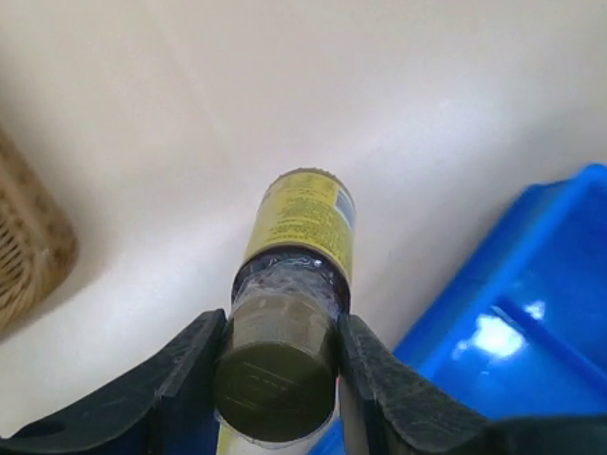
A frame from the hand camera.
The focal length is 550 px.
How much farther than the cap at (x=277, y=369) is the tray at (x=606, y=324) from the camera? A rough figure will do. 269 millimeters.
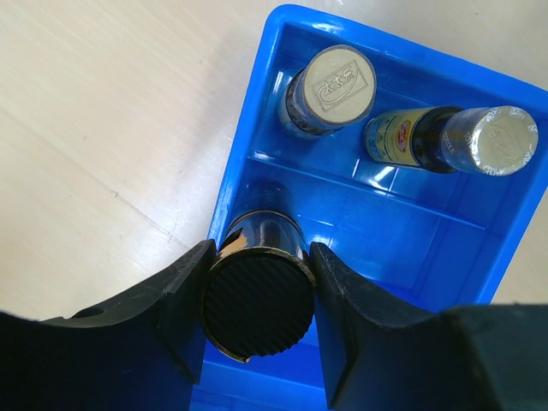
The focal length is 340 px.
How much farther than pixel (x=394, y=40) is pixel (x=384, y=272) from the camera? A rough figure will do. 120 millimeters.
